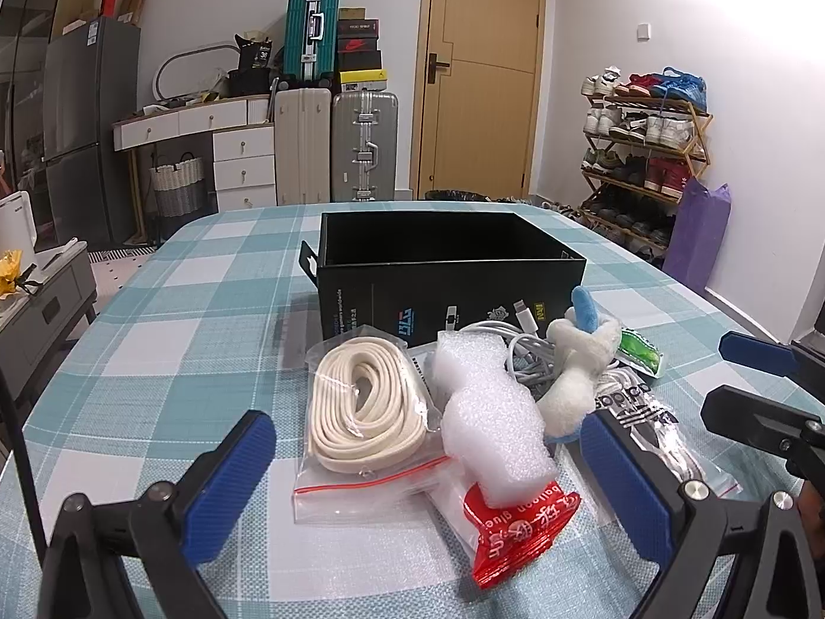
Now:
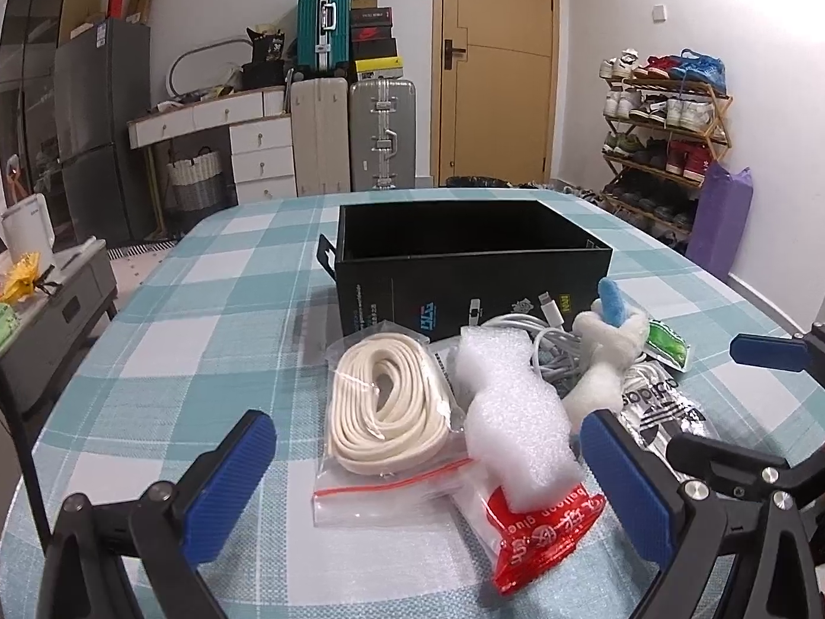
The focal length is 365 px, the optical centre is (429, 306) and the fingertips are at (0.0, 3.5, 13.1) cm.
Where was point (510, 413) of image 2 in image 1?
[486, 412]
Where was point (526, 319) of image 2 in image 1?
[501, 326]
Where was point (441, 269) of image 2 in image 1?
[420, 276]
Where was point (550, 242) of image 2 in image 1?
[526, 252]
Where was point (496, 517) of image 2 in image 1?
[474, 513]
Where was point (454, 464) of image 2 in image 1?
[432, 462]
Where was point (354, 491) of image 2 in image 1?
[334, 488]
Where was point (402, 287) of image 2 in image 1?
[382, 293]
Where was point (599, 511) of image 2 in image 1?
[574, 509]
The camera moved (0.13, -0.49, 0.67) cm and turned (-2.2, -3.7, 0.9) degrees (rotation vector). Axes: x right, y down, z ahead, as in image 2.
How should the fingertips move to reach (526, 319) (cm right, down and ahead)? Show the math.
Same point in image 1: (501, 326)
Lens distortion: small
Without the rotation = (501, 326) rotated by (2.2, 3.7, -0.9) degrees = (526, 311)
Disparity in y = 311 - 319 = -8 px, too small to triangulate
Estimated depth ≈ 22.2 cm
Right of the camera = (x - centre x) * depth / focal length = (526 - 429) * 22.2 / 365 = 5.9 cm
Down from the camera = (y - centre y) * depth / focal length = (319 - 306) * 22.2 / 365 = 0.8 cm
Offset = (right, down, depth) - fingertips = (5.9, 0.8, 22.2) - (0.0, 3.5, 13.1) = (5.9, -2.7, 9.1) cm
Between the fingers? no
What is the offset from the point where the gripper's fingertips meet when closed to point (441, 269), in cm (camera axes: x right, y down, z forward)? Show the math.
Same point in image 1: (420, 276)
Lens distortion: small
Without the rotation = (420, 276) rotated by (2.2, 3.7, -0.9) degrees = (443, 262)
Disparity in y = 262 - 269 = -7 px, too small to triangulate
Estimated depth ≈ 20.5 cm
Right of the camera = (x - centre x) * depth / focal length = (441 - 429) * 20.5 / 365 = 0.7 cm
Down from the camera = (y - centre y) * depth / focal length = (269 - 306) * 20.5 / 365 = -2.1 cm
Offset = (right, down, depth) - fingertips = (0.7, -2.1, 20.5) - (0.0, 3.5, 13.1) = (0.7, -5.6, 7.4) cm
Between the fingers? no
